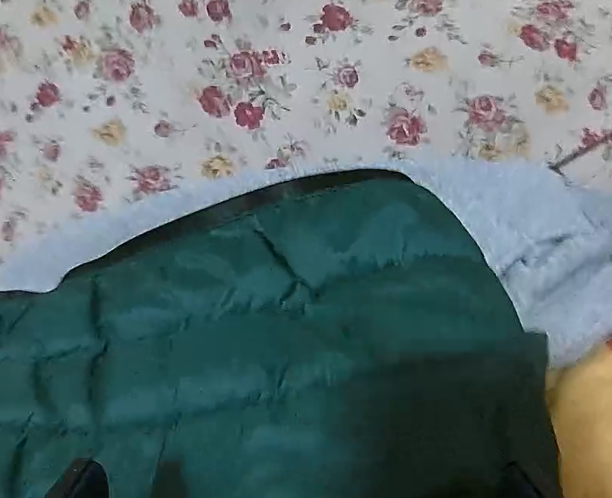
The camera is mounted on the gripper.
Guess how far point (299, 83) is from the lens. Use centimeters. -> 34.7
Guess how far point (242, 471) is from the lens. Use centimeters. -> 12.3
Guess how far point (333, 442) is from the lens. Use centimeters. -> 12.3
